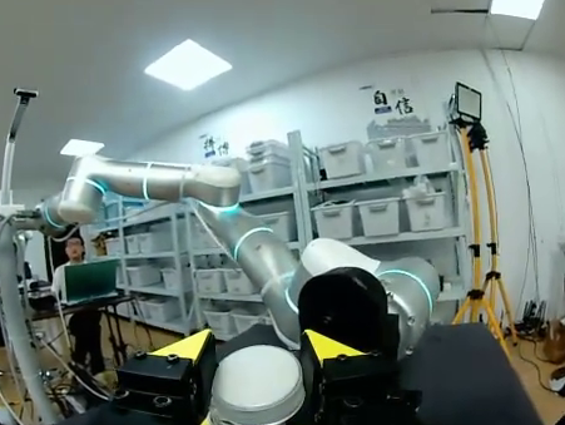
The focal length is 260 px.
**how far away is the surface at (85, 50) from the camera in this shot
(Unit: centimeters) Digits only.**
142.2

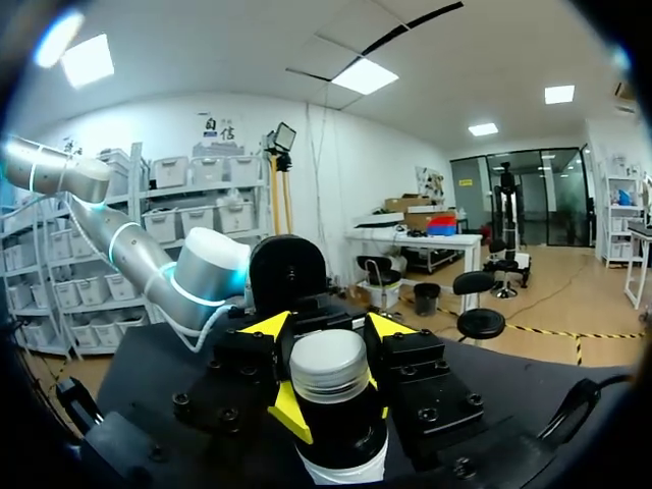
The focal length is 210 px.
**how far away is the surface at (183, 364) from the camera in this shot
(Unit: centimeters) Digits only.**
31.6

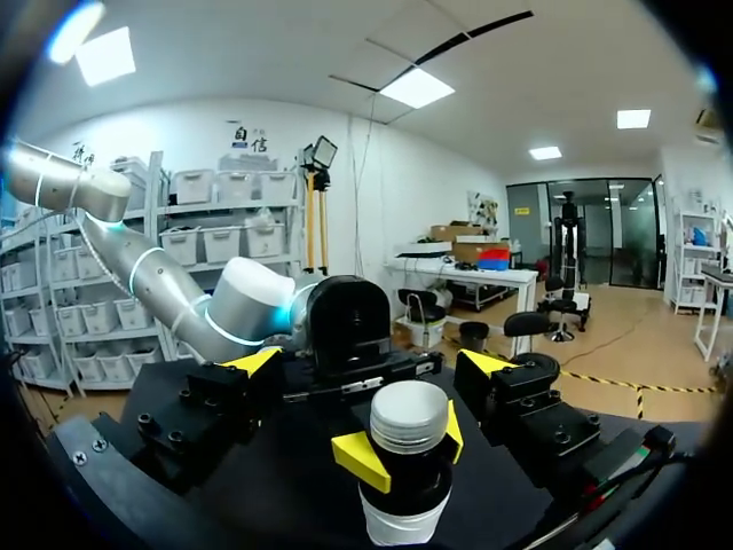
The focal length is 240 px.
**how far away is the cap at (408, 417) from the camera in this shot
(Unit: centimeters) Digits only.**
9.4

